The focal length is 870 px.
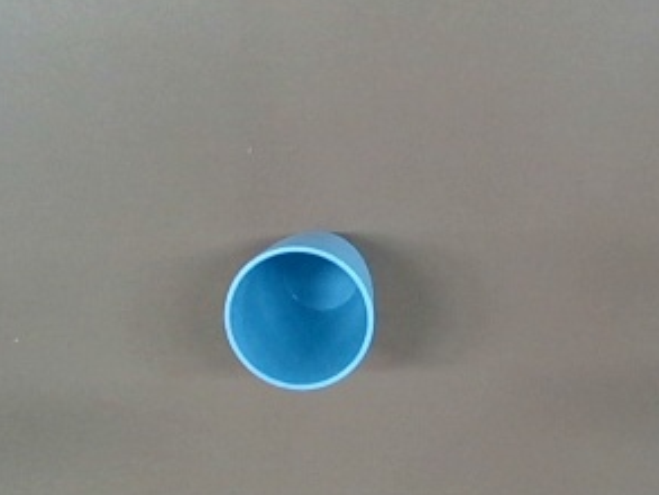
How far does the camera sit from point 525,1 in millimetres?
511

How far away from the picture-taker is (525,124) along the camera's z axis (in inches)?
20.70

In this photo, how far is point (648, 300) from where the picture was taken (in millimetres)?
539

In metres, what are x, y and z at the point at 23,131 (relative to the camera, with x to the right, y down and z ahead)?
(-0.188, -0.072, 0.563)

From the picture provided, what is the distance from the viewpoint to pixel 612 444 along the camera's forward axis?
0.561 metres

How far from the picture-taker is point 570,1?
0.508 metres

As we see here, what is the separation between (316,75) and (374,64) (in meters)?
0.036

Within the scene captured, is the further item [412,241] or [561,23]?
[412,241]

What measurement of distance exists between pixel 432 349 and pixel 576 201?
13.2 cm

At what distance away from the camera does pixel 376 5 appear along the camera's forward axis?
0.522 metres

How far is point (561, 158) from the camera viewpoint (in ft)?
1.730

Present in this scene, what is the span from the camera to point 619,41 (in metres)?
0.509

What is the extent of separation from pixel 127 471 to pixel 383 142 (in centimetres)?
28.4

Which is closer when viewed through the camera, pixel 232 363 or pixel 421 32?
pixel 421 32

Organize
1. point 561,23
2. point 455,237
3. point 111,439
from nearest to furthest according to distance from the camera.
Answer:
point 561,23
point 455,237
point 111,439

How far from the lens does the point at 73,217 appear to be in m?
0.571

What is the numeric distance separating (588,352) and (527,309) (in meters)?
0.049

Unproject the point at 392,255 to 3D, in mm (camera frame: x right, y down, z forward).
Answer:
(41, 5, 552)

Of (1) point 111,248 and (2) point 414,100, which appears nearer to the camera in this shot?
(2) point 414,100

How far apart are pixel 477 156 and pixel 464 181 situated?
17 millimetres

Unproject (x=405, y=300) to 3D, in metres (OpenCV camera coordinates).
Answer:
(0.050, 0.034, 0.557)

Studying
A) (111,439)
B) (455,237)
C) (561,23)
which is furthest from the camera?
(111,439)

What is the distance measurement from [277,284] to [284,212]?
0.149 ft
